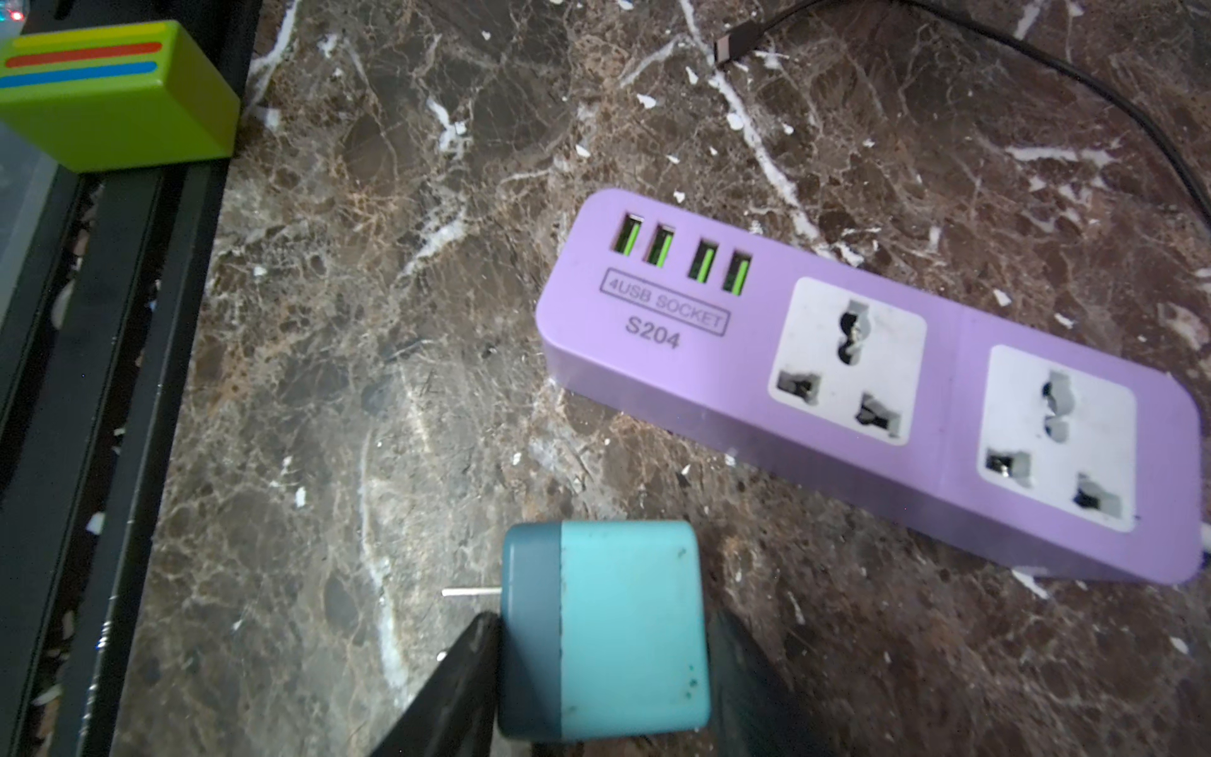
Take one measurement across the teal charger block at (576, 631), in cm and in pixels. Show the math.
Actual span: about 4.1 cm
Opposite edges: (504, 632), (704, 630)
Span in pixels = sqrt((704 - 504)^2 + (632 - 630)^2) = 200 px
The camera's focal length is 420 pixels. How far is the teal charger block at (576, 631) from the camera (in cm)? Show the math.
Distance = focal length * actual span / span in pixels = 420 * 4.1 / 200 = 8.6 cm
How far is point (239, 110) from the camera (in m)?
0.170
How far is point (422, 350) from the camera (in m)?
0.138
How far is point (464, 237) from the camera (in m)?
0.151
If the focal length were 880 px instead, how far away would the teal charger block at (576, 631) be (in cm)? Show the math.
Distance = focal length * actual span / span in pixels = 880 * 4.1 / 200 = 18.0 cm
